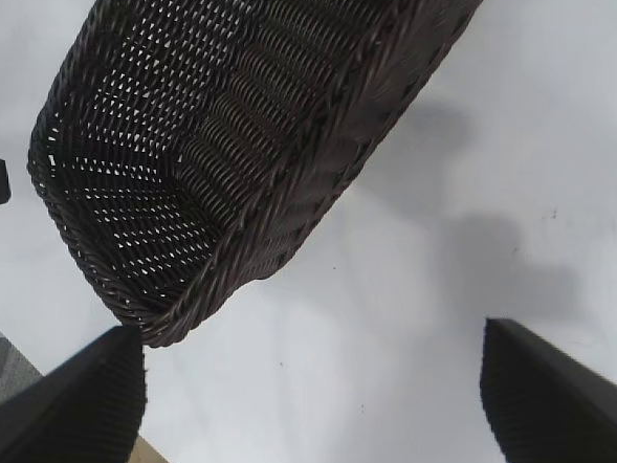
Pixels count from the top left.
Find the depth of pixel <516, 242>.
Approx. 10.0 in.
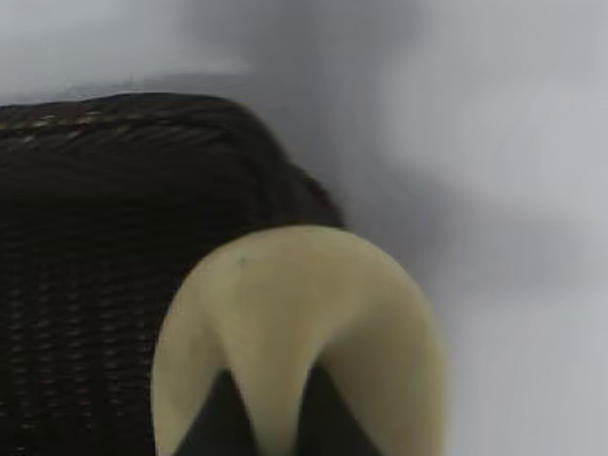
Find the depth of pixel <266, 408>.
Approx. 4.1 in.
